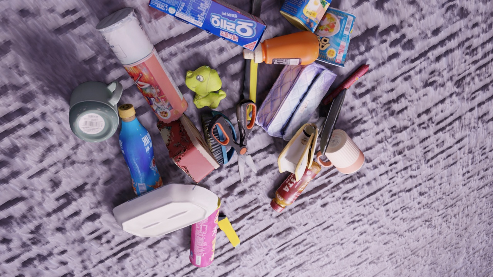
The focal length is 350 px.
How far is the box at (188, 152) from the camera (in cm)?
72.0
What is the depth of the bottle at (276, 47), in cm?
71.0
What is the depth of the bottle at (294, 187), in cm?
98.2
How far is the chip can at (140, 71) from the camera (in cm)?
66.5
